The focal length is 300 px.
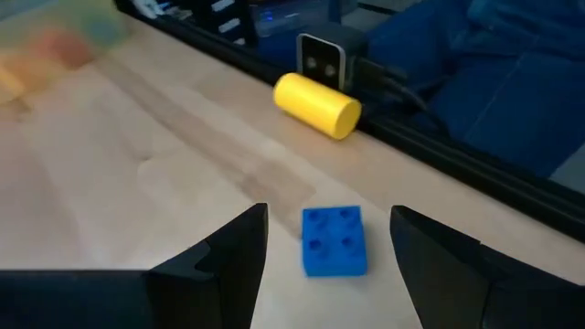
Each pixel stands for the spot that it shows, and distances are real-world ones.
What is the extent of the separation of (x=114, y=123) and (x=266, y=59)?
156 mm

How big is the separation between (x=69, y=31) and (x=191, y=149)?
23.8 centimetres

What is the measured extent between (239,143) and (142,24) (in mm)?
304

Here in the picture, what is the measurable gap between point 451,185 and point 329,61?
11.7cm

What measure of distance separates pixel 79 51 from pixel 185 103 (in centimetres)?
18.3

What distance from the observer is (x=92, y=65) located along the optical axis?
0.350 m

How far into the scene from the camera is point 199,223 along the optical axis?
19.1 cm

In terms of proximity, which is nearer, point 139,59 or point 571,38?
point 139,59

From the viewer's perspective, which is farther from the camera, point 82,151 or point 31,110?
point 31,110

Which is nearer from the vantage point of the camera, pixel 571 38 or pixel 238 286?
pixel 238 286

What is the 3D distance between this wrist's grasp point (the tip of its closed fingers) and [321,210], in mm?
50

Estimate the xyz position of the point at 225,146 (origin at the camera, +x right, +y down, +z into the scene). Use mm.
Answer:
(-55, -16, 232)

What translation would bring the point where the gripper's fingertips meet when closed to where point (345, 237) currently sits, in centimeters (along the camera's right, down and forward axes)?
(1.5, 1.6, 3.8)

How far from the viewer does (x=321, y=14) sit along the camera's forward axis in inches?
36.25

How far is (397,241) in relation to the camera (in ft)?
0.322

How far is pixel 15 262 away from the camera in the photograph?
0.191 m

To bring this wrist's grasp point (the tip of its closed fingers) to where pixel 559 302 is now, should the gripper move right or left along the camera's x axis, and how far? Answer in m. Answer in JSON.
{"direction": "right", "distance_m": 0.029}

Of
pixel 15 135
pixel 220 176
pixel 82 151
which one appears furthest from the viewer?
pixel 15 135

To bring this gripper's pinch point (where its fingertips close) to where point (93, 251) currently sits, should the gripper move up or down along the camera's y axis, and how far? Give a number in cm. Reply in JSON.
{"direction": "down", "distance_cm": 3.5}

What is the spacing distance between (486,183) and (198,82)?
261mm

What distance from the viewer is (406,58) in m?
0.537

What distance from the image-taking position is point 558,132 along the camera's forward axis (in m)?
0.413

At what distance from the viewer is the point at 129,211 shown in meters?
0.205

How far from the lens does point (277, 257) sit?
0.169m

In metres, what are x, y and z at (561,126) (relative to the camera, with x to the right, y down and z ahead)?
(0.375, -0.058, 0.411)

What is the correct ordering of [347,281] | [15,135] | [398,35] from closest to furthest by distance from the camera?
[347,281] < [15,135] < [398,35]

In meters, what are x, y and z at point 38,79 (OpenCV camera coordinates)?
(-0.289, -0.099, 0.330)
